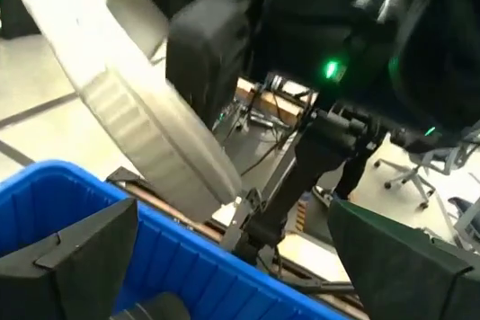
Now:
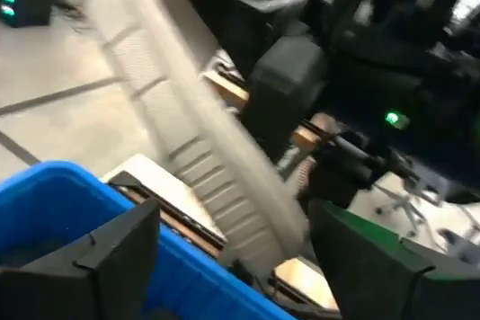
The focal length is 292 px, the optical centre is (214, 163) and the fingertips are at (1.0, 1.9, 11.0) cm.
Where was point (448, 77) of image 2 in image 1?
[372, 25]
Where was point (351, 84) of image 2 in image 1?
[289, 42]
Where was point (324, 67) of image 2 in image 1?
[244, 24]
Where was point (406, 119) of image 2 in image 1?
[343, 68]
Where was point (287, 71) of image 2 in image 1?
[199, 27]
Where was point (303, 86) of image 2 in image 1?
[215, 40]
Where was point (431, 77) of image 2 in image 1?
[358, 26]
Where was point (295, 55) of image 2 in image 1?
[208, 13]
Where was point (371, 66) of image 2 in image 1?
[305, 21]
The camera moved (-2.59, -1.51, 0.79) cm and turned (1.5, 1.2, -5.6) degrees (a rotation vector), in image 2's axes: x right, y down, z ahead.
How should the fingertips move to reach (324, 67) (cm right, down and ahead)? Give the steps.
Match in image 1: (244, 24)
Lens distortion: small
Corrected for the turn = (244, 24) rotated by (-1.5, -1.2, 5.6) degrees = (250, 37)
Disparity in x = 250 - 324 = -74 px
Pixels from centre = 250 - 214 = 36 px
Depth = (focal length * move right - pixels from centre * move ahead) / disparity = (292 * (-2.59) - 36 * 0.79) / (-74) = (-756.28 - 28.44) / (-74) = -784.72 / (-74) = 10.6 cm
Right of the camera = (x - centre x) * depth / focal length = (324 - 214) * 10.6 / 292 = 4.0 cm
Down from the camera = (y - centre y) * depth / focal length = (67 - 163) * 10.6 / 292 = -3.5 cm
Offset = (right, down, depth) - fingertips = (4.0, -3.5, 10.6) - (1.0, 1.9, 11.0) = (3.0, -5.4, -0.4) cm
Is that point where the fingertips would close? no
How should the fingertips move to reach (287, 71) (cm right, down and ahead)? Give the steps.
Match in image 1: (199, 27)
Lens distortion: small
Corrected for the turn = (199, 27) rotated by (-1.5, -1.2, 5.6) degrees = (206, 35)
Disparity in x = 206 - 287 = -81 px
Pixels from centre = 206 - 214 = -8 px
Depth = (focal length * move right - pixels from centre * move ahead) / disparity = (292 * (-2.59) - (-8) * 0.79) / (-81) = (-756.28 - (-6.32)) / (-81) = -749.96 / (-81) = 9.3 cm
Right of the camera = (x - centre x) * depth / focal length = (287 - 214) * 9.3 / 292 = 2.3 cm
Down from the camera = (y - centre y) * depth / focal length = (71 - 163) * 9.3 / 292 = -2.9 cm
Offset = (right, down, depth) - fingertips = (2.3, -2.9, 9.3) - (1.0, 1.9, 11.0) = (1.3, -4.8, -1.7) cm
Is that point where the fingertips would close? no
